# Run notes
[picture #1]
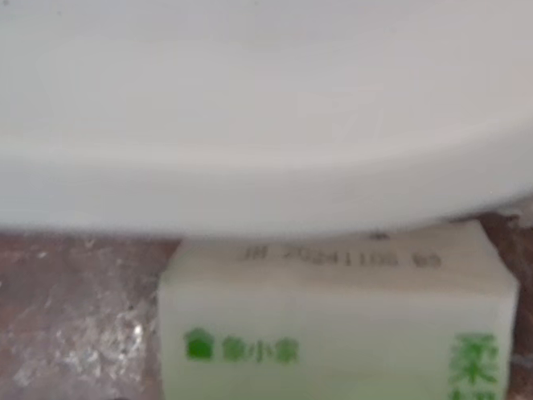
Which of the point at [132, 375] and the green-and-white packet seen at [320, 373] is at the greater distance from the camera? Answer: point at [132, 375]
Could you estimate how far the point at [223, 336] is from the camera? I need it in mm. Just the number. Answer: 83
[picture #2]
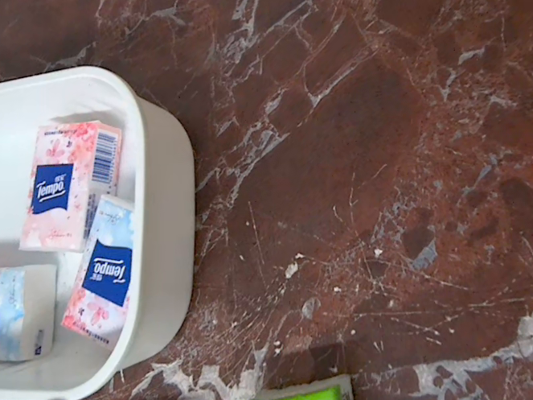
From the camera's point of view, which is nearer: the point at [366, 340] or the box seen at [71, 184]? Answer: point at [366, 340]
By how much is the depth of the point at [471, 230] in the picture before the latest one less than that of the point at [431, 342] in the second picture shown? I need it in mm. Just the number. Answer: 183
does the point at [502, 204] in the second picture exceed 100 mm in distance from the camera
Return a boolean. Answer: True
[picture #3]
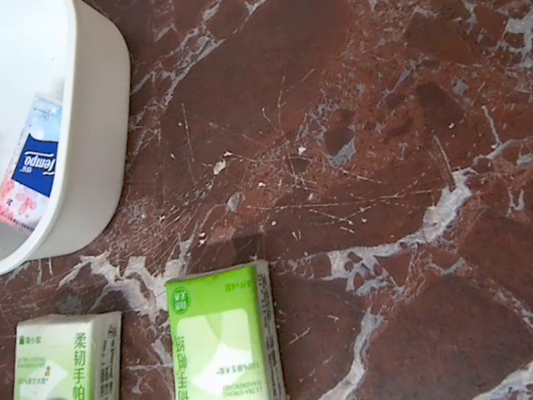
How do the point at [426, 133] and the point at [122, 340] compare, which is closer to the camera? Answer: point at [426, 133]
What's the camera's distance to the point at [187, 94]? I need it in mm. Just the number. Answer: 342
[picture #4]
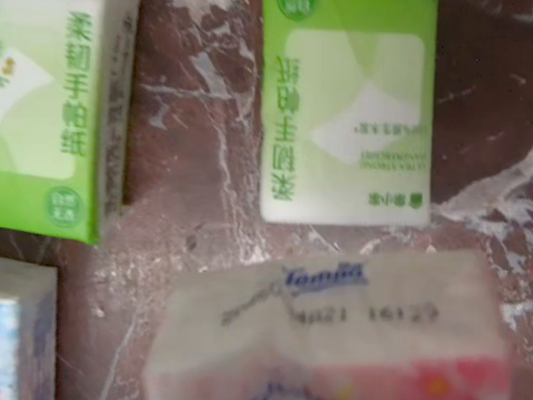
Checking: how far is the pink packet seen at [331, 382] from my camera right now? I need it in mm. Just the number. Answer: 71
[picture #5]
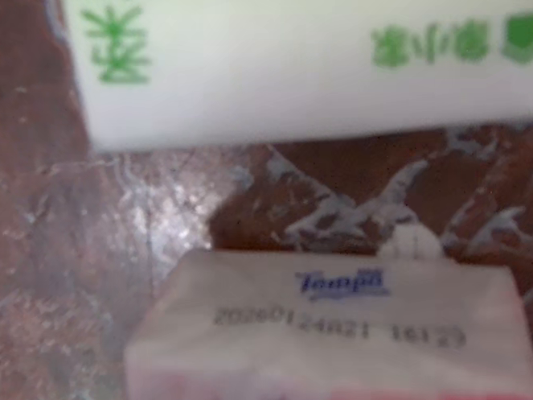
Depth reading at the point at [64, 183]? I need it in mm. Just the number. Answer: 102
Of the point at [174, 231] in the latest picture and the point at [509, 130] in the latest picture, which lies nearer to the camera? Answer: point at [509, 130] in the latest picture
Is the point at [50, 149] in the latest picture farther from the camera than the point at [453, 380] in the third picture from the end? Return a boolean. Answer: False
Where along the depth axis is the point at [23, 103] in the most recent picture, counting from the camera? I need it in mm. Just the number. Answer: 97
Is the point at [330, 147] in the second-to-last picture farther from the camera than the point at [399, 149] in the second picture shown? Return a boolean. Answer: False
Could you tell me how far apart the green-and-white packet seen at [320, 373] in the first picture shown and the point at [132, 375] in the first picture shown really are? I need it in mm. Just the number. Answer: 52
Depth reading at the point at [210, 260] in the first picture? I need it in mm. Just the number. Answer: 86
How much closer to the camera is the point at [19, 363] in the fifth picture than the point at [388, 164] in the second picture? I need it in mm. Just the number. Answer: 171
